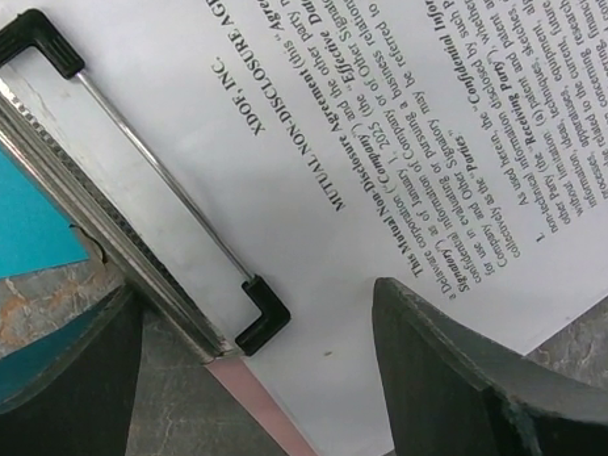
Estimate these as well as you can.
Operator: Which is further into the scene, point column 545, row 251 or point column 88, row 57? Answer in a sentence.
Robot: Comparing how far point column 545, row 251 and point column 88, row 57 are from the camera, the farther is point column 545, row 251.
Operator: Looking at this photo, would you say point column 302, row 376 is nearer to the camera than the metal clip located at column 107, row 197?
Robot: no
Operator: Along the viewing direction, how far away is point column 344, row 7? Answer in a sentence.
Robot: Seen from the camera, point column 344, row 7 lies at a depth of 4.8 inches.
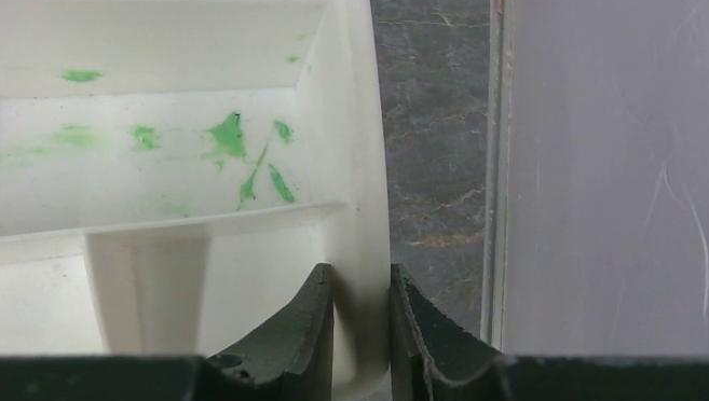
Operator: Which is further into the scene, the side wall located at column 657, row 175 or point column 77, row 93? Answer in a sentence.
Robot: Comparing how far the side wall located at column 657, row 175 and point column 77, row 93 are from the camera, the farther is the side wall located at column 657, row 175.
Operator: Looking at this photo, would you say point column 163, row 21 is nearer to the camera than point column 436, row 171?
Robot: yes
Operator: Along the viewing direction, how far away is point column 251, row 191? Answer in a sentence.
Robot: Seen from the camera, point column 251, row 191 lies at a depth of 6.8 inches.
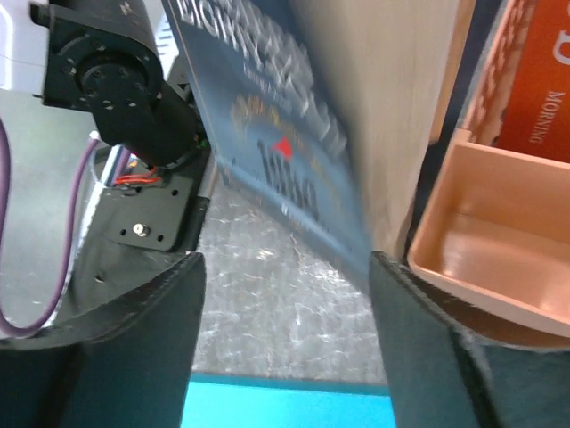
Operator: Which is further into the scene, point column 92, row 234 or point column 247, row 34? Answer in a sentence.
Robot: Comparing how far point column 92, row 234 and point column 247, row 34 are from the camera, the farther is point column 92, row 234.
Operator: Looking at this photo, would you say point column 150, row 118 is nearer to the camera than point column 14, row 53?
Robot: no
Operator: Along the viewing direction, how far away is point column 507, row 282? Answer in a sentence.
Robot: Seen from the camera, point column 507, row 282 lies at a depth of 8.9 inches.
